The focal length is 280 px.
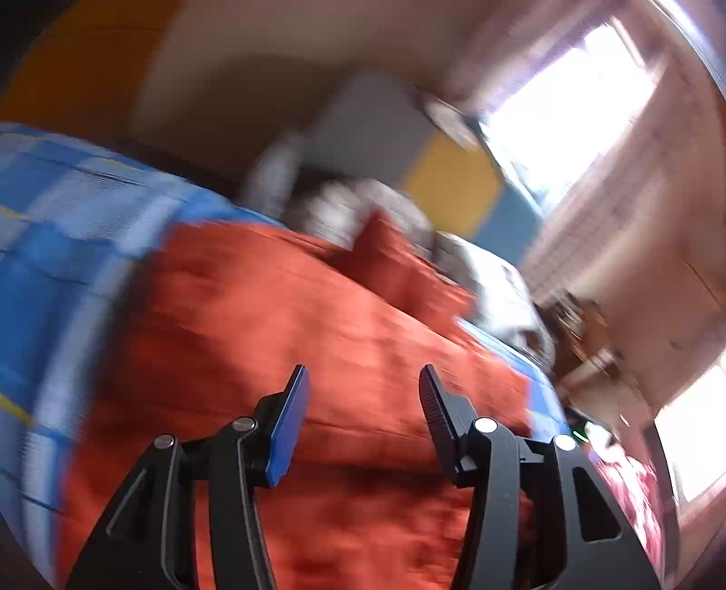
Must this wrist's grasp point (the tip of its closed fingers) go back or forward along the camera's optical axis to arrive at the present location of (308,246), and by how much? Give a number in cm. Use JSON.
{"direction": "forward", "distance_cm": 16.3}

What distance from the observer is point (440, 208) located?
39.98 inches

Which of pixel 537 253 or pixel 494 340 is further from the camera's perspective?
pixel 537 253

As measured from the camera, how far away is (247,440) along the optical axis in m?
0.065

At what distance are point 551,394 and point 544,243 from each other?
99.1 centimetres

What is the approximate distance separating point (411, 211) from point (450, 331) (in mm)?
597

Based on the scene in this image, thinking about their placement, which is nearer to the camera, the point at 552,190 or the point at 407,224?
the point at 407,224

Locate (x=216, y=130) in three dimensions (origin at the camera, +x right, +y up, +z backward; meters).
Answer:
(-0.678, 0.798, -0.975)

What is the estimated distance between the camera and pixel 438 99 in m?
0.795

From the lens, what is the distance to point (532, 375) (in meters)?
0.607

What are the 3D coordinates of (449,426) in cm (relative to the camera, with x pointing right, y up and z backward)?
(2.6, -3.6, -7.5)

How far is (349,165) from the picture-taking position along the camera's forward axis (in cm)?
86.7

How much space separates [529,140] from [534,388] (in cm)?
114.3

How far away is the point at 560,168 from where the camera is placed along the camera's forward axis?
3.586 ft

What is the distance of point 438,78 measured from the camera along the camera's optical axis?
0.805 metres

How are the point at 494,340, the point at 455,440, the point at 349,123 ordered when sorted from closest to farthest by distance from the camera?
1. the point at 455,440
2. the point at 494,340
3. the point at 349,123

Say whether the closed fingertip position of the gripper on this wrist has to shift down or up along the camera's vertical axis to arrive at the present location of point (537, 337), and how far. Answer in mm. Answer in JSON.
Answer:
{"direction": "down", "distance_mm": 108}

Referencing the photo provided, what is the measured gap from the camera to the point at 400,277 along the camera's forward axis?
0.303 meters

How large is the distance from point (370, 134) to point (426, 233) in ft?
1.292

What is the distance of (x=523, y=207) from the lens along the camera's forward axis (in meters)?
1.092

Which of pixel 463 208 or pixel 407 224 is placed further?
pixel 463 208

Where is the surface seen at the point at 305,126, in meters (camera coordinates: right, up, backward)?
(-0.198, 0.606, -0.805)

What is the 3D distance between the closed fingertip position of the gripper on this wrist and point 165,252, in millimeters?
189

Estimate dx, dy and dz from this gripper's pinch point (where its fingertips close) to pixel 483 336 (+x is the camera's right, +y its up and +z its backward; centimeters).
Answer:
(24.8, -3.3, -41.2)

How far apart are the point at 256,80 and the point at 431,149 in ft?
2.666

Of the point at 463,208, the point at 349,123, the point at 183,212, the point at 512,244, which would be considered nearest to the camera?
the point at 183,212
